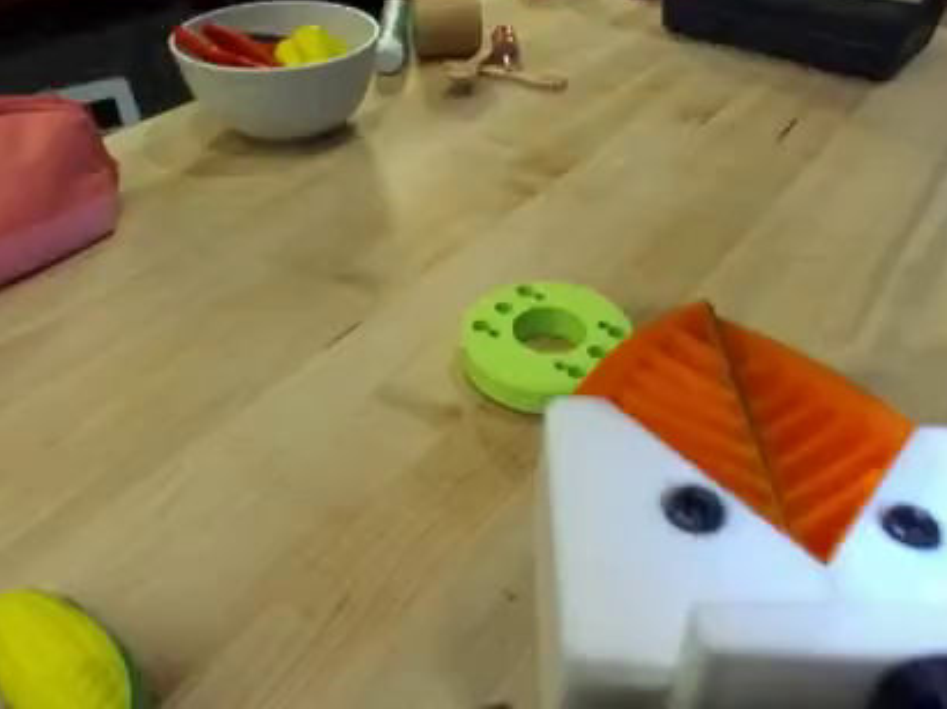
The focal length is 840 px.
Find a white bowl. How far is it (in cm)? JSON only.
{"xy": [278, 105], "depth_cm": 59.8}
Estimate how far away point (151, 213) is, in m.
0.560
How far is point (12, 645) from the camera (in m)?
0.280
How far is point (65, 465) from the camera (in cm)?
38.0
